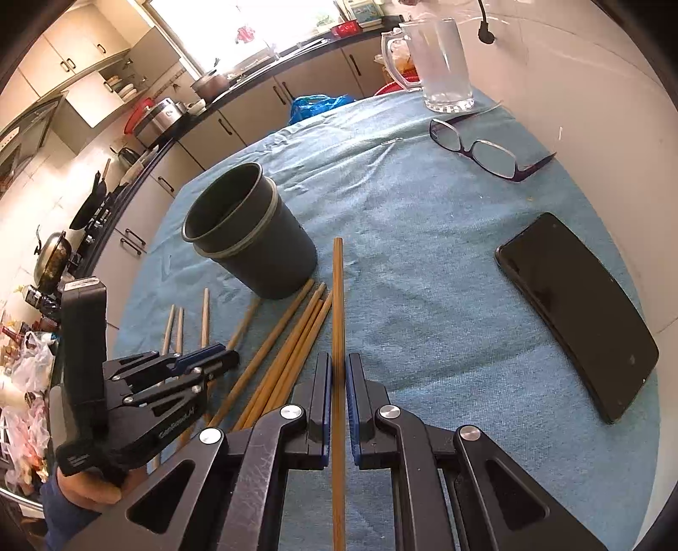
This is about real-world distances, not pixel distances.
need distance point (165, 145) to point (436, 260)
~1634mm
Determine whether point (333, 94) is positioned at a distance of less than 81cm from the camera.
No
